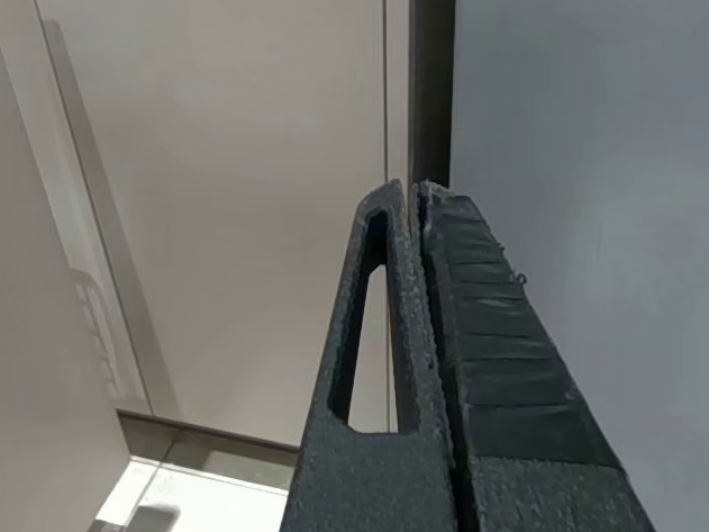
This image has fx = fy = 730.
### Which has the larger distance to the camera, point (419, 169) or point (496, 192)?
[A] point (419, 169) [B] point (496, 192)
[A] point (419, 169)

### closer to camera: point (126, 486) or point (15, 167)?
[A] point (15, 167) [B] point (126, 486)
[A] point (15, 167)

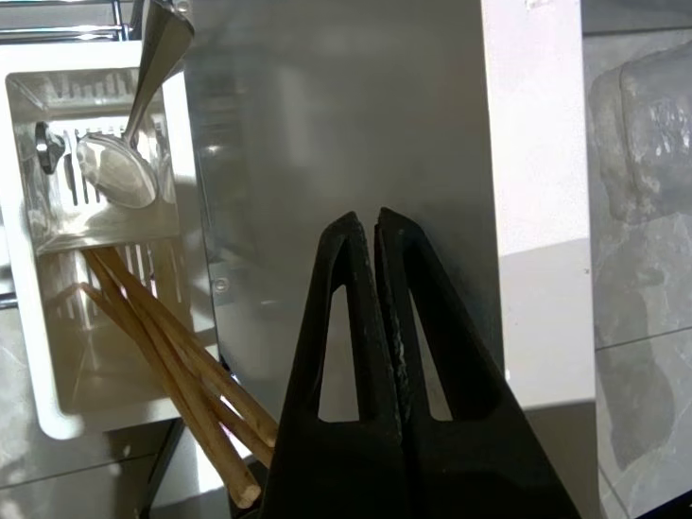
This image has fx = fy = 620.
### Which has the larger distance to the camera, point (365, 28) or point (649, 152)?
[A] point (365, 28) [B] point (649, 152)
[B] point (649, 152)

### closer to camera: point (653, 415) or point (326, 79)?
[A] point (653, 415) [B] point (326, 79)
[B] point (326, 79)

